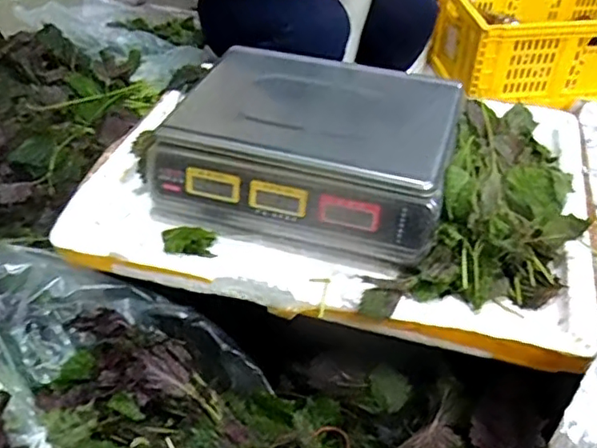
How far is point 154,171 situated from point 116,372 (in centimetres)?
23.0

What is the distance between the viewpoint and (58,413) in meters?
0.655

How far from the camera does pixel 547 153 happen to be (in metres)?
0.812

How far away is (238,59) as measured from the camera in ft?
2.594

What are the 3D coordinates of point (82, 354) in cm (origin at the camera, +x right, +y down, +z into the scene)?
(-25.4, 15.3, 70.7)

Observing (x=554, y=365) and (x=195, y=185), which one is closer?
(x=554, y=365)

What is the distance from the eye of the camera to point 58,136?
3.447 ft

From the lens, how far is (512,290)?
2.081 feet

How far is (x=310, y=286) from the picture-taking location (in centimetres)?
63.6

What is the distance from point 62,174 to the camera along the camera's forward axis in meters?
1.009

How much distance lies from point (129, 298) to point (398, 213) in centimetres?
33.5

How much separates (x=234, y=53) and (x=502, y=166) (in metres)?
0.373

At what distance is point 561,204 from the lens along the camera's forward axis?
28.42 inches

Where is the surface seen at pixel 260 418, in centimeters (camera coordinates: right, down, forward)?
(-4.5, 22.9, 71.2)

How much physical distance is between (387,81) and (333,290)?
0.296 metres

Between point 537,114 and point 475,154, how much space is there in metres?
0.225

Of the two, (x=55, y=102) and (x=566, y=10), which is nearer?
(x=55, y=102)

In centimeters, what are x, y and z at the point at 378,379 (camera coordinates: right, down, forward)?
(9.8, 19.0, 73.7)

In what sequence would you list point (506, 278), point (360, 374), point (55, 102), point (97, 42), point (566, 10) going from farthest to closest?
point (566, 10)
point (97, 42)
point (55, 102)
point (360, 374)
point (506, 278)

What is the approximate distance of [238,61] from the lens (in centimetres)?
78.8

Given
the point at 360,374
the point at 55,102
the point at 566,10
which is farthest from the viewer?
the point at 566,10

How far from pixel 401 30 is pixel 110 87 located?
2.073 feet

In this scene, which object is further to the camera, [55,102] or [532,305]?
[55,102]
